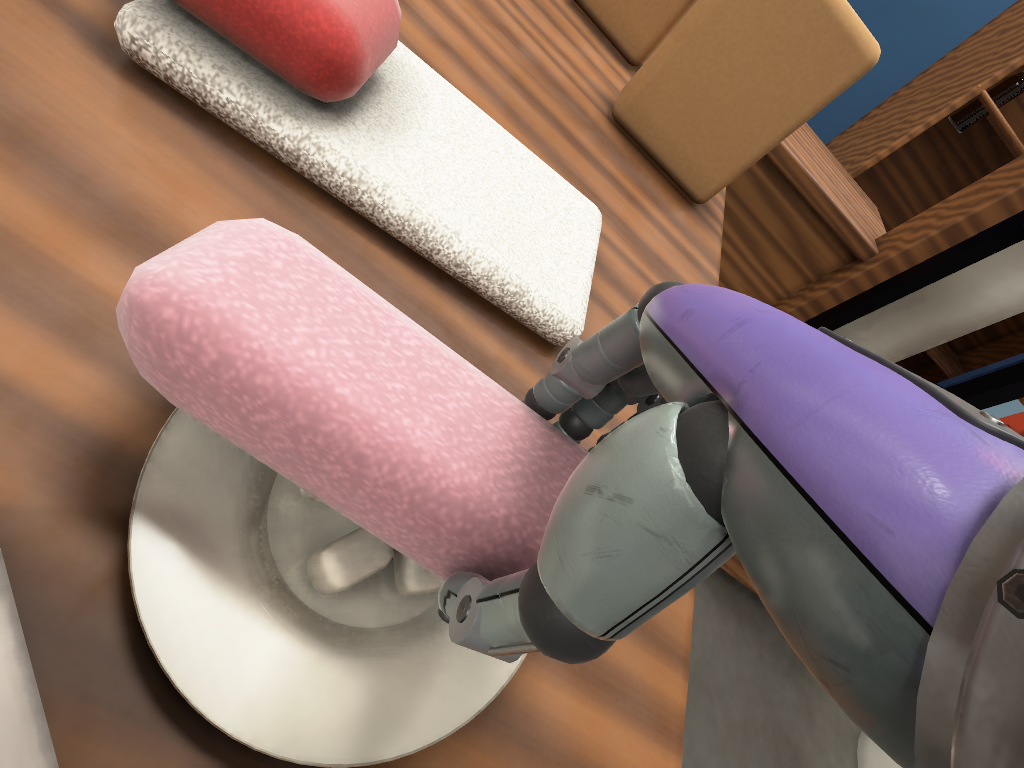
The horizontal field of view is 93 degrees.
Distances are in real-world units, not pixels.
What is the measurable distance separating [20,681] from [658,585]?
0.16 m

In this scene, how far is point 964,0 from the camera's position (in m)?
1.99

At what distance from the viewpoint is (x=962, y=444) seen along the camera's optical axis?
5.6 centimetres

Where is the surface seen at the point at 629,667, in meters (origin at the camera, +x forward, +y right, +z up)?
(0.266, 0.065, -0.156)

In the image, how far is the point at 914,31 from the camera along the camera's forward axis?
2.10 m

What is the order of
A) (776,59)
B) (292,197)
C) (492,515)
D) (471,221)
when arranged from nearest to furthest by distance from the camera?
(492,515) → (292,197) → (471,221) → (776,59)

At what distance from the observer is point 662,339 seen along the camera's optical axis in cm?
10.5

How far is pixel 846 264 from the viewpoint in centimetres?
148.8

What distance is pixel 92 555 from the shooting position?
162 millimetres

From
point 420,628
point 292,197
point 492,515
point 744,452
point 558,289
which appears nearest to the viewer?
point 744,452

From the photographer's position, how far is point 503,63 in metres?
0.49

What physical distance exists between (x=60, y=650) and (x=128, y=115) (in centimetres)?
23.5

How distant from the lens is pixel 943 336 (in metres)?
1.55

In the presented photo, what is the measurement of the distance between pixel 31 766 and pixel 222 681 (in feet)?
0.16

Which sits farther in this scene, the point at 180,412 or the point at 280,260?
the point at 180,412

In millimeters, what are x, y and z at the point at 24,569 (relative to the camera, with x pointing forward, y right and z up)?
(152, -153, -58)

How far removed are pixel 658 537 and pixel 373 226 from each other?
0.27 m

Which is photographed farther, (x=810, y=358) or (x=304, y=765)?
(x=304, y=765)

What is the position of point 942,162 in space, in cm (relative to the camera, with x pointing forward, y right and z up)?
(192.1, 171.1, 88.0)

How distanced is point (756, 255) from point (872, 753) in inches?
65.81

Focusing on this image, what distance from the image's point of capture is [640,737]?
252 millimetres

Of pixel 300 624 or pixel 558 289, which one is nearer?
pixel 300 624

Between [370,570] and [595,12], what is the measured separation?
0.80 m
